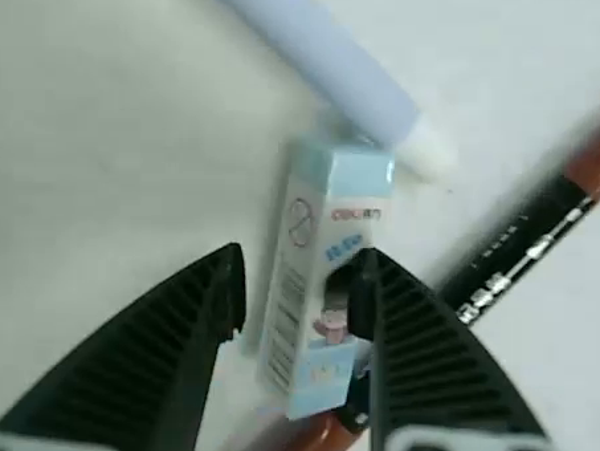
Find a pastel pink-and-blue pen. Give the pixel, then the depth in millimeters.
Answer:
(301, 41), 128 millimeters

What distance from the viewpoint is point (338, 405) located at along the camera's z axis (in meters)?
0.156

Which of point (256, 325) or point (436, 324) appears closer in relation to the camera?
point (436, 324)

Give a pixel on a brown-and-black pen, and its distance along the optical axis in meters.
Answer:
[566, 202], 0.149 meters

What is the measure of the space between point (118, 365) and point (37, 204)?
0.055 m

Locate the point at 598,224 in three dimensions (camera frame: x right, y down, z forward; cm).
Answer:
(7.7, 0.0, 15.7)

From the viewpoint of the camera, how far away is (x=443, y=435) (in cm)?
8.6

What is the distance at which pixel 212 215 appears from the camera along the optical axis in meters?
0.143

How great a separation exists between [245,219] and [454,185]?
5.2cm

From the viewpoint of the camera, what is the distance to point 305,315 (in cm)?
14.1

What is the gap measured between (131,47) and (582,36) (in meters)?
0.104

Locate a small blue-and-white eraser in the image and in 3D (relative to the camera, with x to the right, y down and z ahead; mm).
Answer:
(321, 276), at (5, 12, 139)

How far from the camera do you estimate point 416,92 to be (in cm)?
14.0

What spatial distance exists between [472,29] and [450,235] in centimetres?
5.0

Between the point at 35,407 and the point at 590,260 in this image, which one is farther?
the point at 590,260

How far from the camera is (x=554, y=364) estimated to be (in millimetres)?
167

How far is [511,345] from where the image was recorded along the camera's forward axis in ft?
0.538

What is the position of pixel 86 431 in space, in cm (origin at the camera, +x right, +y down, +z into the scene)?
(-3.2, 3.1, 9.0)

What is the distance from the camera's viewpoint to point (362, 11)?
133 millimetres

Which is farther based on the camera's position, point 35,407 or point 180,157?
point 180,157
